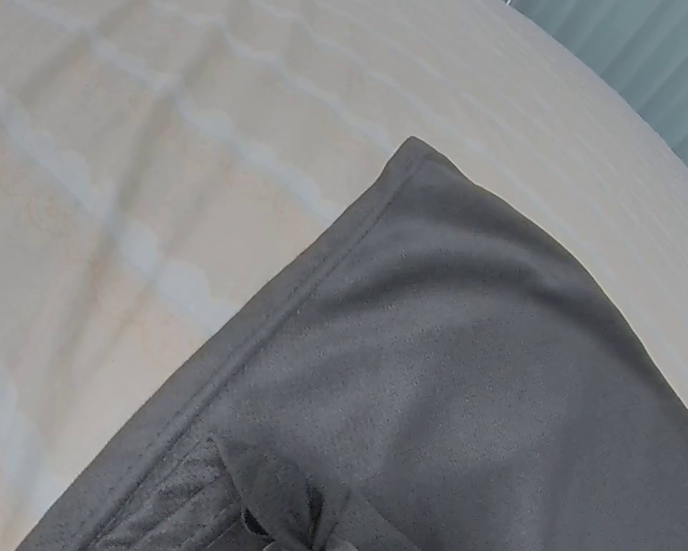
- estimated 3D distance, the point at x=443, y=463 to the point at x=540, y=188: 239 millimeters
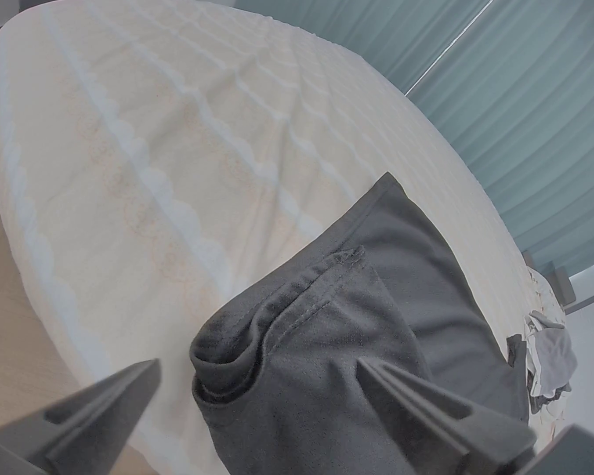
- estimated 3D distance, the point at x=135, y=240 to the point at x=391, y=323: 163 millimeters
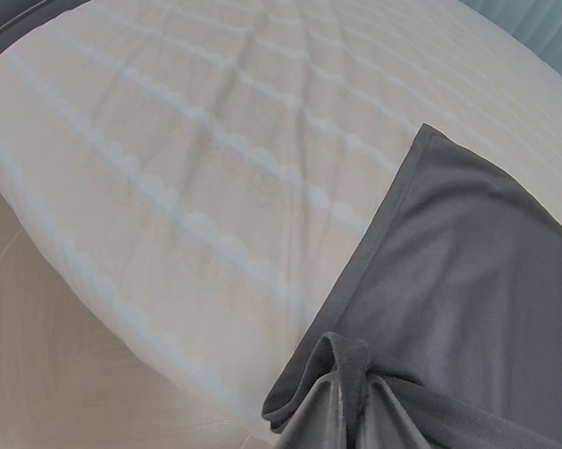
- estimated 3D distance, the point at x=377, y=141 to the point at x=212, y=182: 159 millimeters
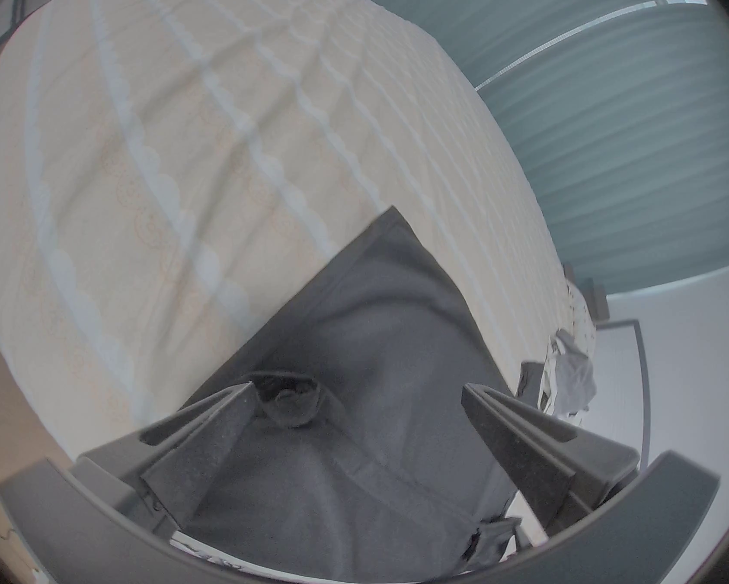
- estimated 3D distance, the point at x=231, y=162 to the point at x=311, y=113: 100 millimeters
